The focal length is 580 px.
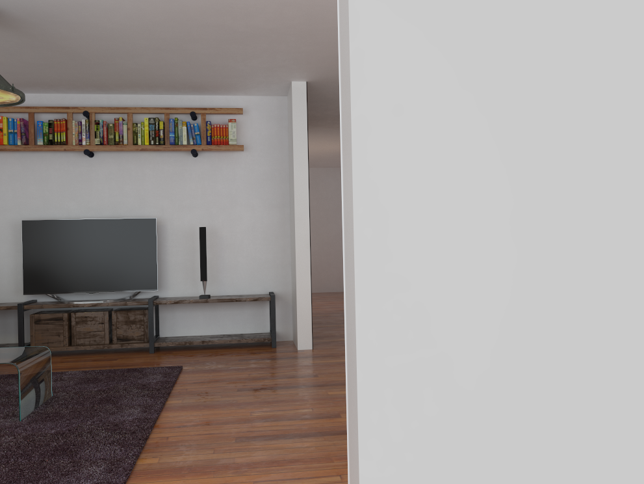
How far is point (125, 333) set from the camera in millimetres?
5410

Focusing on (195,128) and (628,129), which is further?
(195,128)

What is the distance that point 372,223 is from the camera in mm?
943

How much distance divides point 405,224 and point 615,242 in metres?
0.37

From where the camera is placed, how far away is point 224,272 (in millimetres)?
5823

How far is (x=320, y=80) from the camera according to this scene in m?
5.39

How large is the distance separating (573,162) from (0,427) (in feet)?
10.8

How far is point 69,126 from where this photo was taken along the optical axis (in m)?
5.49

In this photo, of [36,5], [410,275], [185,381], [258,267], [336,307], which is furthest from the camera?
[336,307]

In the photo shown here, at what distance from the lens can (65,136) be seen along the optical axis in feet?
17.9

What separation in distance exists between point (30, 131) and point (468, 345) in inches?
218

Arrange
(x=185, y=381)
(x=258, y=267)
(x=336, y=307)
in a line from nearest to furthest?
(x=185, y=381) → (x=258, y=267) → (x=336, y=307)

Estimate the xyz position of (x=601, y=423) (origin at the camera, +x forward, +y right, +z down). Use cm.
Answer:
(100, 48, 31)

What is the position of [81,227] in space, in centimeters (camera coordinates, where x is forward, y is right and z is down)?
(545, -228, -14)

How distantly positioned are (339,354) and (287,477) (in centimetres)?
268

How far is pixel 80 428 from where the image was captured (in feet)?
10.2

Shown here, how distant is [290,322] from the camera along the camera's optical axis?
5.91m

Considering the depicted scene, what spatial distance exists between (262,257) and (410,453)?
4988 millimetres

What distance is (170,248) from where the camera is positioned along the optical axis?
5.75 m

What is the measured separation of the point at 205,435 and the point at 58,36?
9.78 feet

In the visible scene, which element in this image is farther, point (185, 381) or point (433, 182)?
point (185, 381)

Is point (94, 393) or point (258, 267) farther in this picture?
point (258, 267)

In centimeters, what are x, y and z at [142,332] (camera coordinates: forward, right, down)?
(543, -169, 86)
